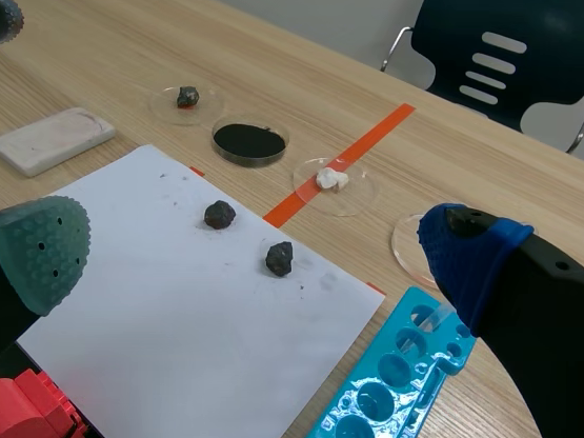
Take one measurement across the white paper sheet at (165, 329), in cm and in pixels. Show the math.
Physical size ≈ 21.6 cm
Edge pixels: (100, 430), (244, 209)
Size in the image = √((244 - 100)² + (430 - 209)²) = 264 px
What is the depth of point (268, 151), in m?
0.47
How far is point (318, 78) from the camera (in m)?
0.62
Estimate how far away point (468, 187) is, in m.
0.48
